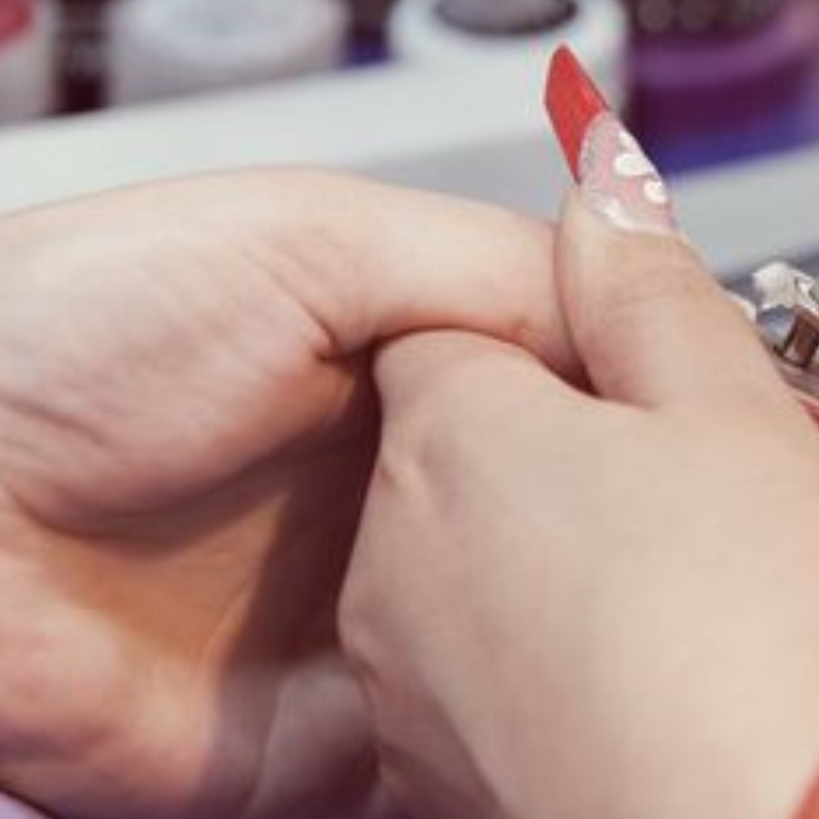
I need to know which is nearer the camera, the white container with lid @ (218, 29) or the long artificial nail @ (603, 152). the long artificial nail
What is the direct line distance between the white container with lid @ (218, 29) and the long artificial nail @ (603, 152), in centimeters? 18.8 centimeters
